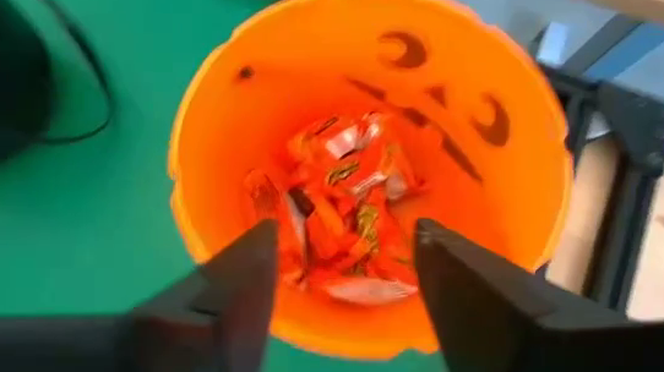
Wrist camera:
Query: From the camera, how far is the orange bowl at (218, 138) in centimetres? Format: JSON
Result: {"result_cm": 21.9}
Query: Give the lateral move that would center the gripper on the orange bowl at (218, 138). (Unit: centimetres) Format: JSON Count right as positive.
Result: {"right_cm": -6.0}
